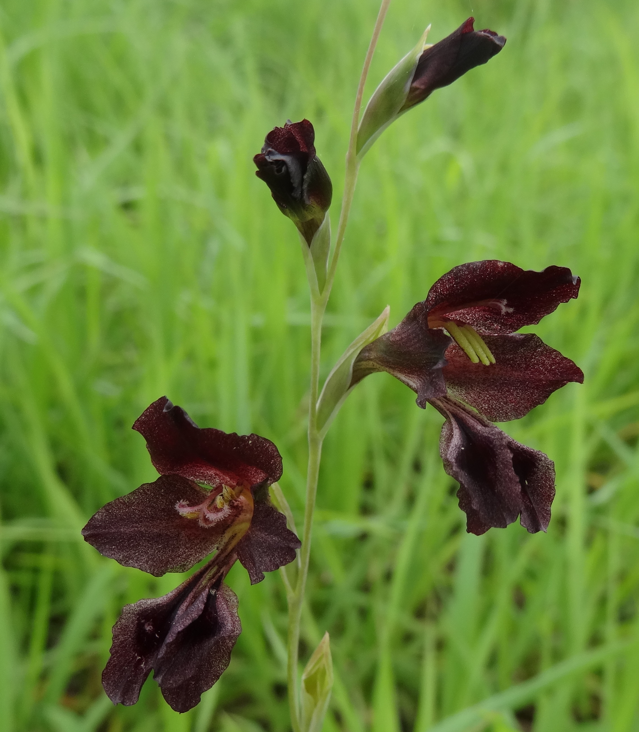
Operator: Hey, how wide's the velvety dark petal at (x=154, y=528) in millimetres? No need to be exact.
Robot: 16 mm
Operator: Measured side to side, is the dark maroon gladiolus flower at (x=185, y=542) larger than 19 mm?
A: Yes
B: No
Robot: A: Yes
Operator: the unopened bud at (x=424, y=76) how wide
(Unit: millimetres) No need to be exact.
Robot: 8 mm
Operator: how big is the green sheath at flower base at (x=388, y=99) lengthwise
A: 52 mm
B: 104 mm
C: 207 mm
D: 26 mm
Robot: D: 26 mm
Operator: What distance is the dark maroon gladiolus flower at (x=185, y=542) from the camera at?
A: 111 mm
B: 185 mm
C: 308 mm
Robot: B: 185 mm
